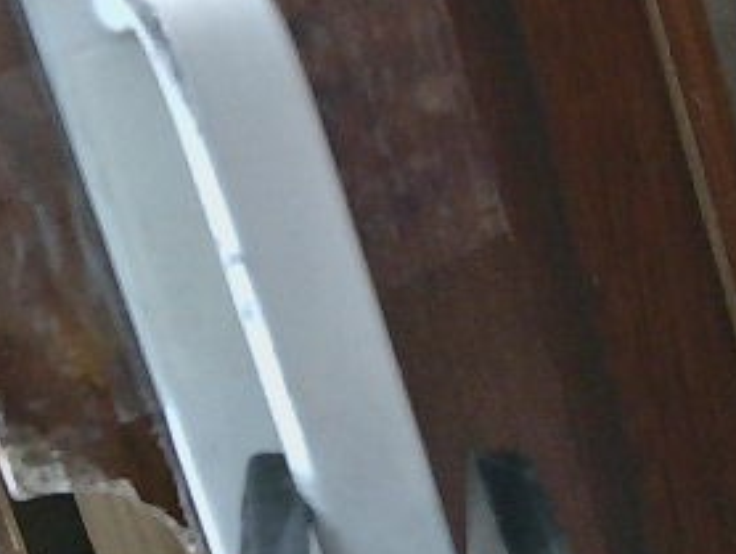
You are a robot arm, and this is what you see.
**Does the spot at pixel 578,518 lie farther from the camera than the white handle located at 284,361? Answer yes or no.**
yes

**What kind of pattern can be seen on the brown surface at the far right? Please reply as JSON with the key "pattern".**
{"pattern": "wood grain"}

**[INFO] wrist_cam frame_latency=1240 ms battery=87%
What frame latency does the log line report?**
1240 ms

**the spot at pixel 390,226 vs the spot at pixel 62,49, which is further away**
spot at pixel 390,226

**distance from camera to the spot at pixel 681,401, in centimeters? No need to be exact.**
31

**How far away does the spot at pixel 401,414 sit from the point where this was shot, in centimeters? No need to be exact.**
14

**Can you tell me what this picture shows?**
It is a blurry close-up of a long, pale, shiny bar running diagonally in front of a dark brown surface, with two dark gripper tips at the bottom.

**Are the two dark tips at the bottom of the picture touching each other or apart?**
Apart

